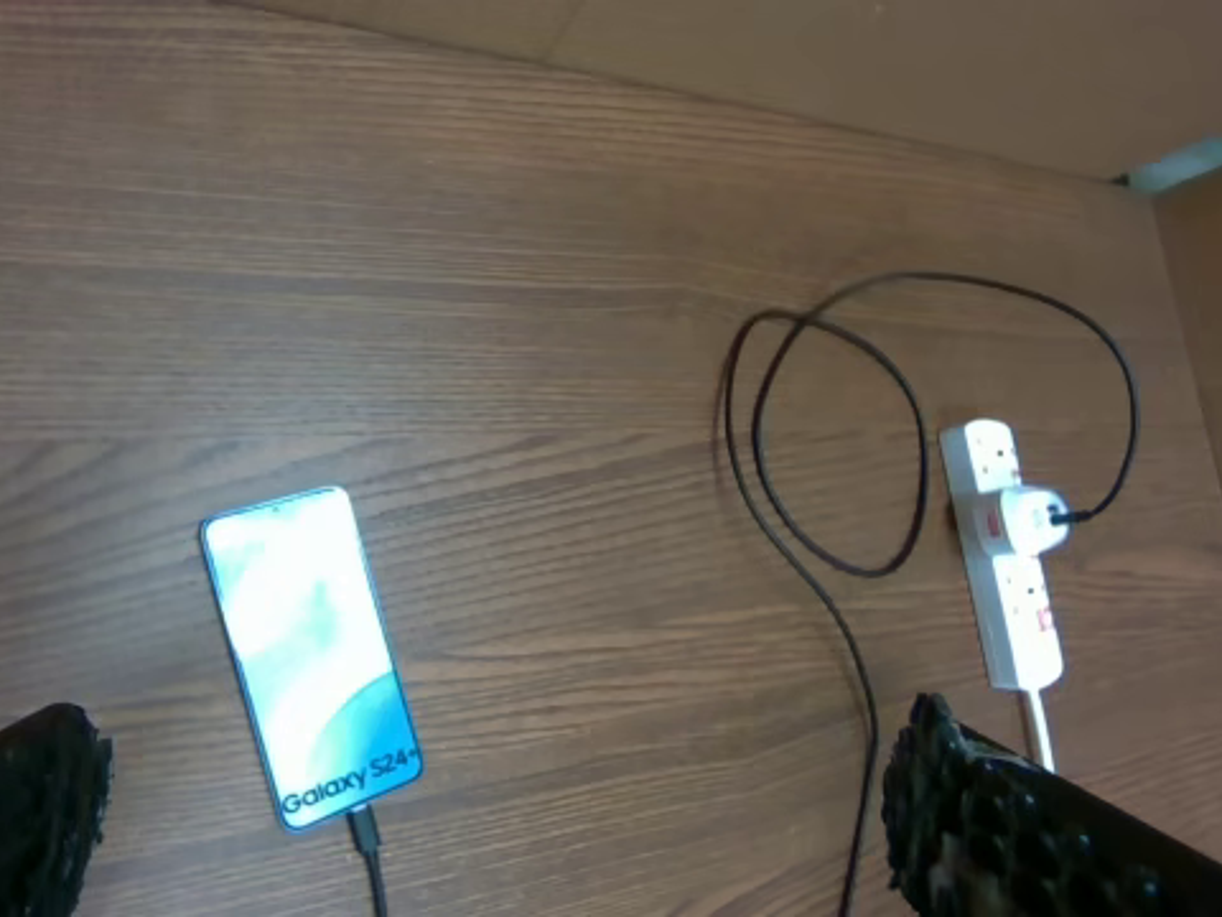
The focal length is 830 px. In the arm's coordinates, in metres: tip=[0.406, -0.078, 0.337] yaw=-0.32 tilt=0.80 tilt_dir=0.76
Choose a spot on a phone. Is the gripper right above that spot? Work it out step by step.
Phone: at (291, 574)
Going straight down, the gripper lands at: (194, 674)
Offset right in the image ~ 0.041 m
Offset up in the image ~ 0.048 m
Image right, in the arm's axes = (cos(yaw), sin(yaw)) = (cos(-0.32), sin(-0.32)) = (0.949, -0.315)
Image up, in the arm's axes = (-sin(yaw), cos(yaw)) = (0.315, 0.949)
Move = offset right * image right + offset up * image up = 0.041 * (0.949, -0.315) + 0.048 * (0.315, 0.949) = (0.054, 0.033) m
Goal = tip + move = (0.406, -0.078) + (0.054, 0.033) = (0.460, -0.045) m
Distance to move = sqrt(0.054**2 + 0.033**2) = 0.063 m
Lined up (within 0.02 m)? 0.063 >= 0.02, so no
